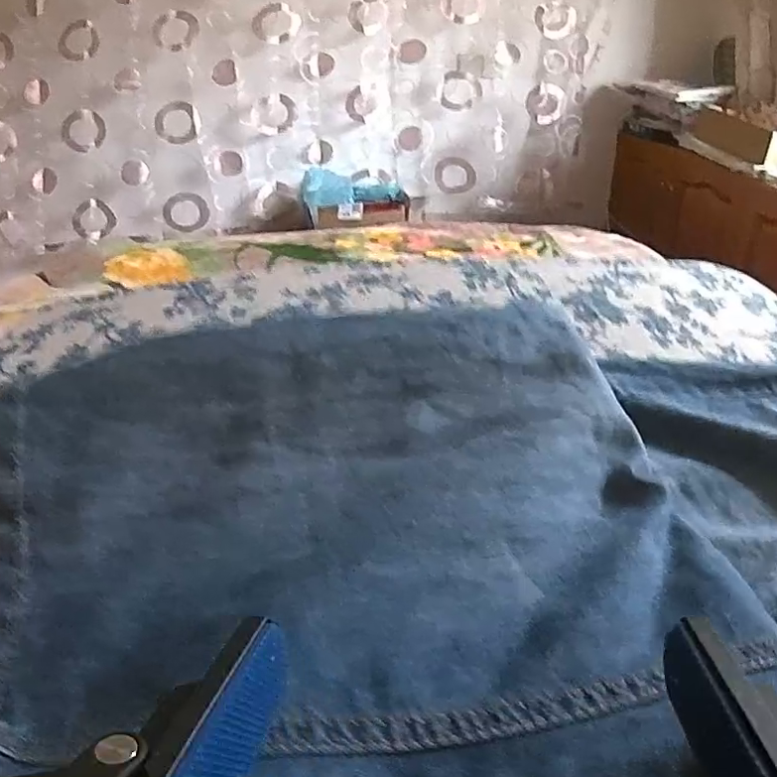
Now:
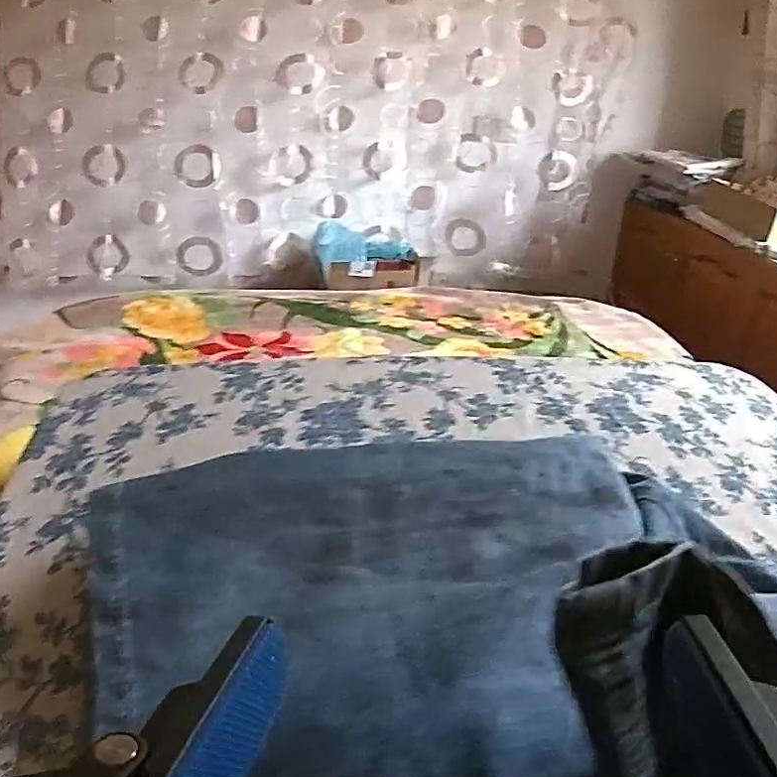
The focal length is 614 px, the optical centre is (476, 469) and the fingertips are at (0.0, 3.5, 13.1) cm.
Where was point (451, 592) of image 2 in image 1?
[379, 469]
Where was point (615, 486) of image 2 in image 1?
[578, 354]
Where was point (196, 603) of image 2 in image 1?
[95, 494]
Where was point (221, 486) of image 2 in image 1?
[122, 367]
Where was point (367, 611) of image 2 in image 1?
[280, 493]
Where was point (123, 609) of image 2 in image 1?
[19, 505]
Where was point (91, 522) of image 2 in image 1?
out of view
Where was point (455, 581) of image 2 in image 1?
[386, 457]
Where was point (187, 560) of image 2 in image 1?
[87, 449]
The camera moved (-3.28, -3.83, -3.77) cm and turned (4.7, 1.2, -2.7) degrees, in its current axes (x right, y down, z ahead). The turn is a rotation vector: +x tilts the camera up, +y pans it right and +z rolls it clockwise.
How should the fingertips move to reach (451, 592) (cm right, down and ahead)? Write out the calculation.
Same point in image 1: (379, 469)
Lens distortion: small
Without the rotation = (379, 469) rotated by (-4.7, -1.2, 2.7) degrees = (364, 515)
Disparity in x = 364 - 451 = -87 px
Pixels from centre = 364 - 476 = -112 px
Depth = (focal length * move right - pixels from centre * move ahead) / disparity = (614 * (-3.28) - (-112) * (-3.77)) / (-87) = (-2013.92 - 422.24) / (-87) = -2436.16 / (-87) = 28.0 cm
Right of the camera = (x - centre x) * depth / focal length = (451 - 476) * 28.0 / 614 = -1.1 cm
Down from the camera = (y - centre y) * depth / focal length = (592 - 469) * 28.0 / 614 = 5.6 cm
Offset = (right, down, depth) - fingertips = (-1.1, 5.6, 28.0) - (0.0, 3.5, 13.1) = (-1.1, 2.1, 14.9) cm
Between the fingers? no
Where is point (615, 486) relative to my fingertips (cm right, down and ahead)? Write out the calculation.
Same point in image 1: (578, 354)
Lens distortion: small
Without the rotation = (578, 354) rotated by (-4.7, -1.2, 2.7) degrees = (568, 410)
Disparity in y = 410 - 486 = -76 px
Pixels from centre = 410 - 469 = -59 px
Depth = (focal length * move down - pixels from centre * move ahead) / disparity = (614 * (-3.83) - (-59) * (-3.77)) / (-76) = (-2351.62 - 222.43) / (-76) = -2574.05 / (-76) = 33.9 cm
Right of the camera ≈ 7.8 cm
Down from the camera ≈ 1.0 cm
Offset = (right, down, depth) - fingertips = (7.8, 1.0, 33.9) - (0.0, 3.5, 13.1) = (7.8, -2.5, 20.8) cm
Between the fingers? no
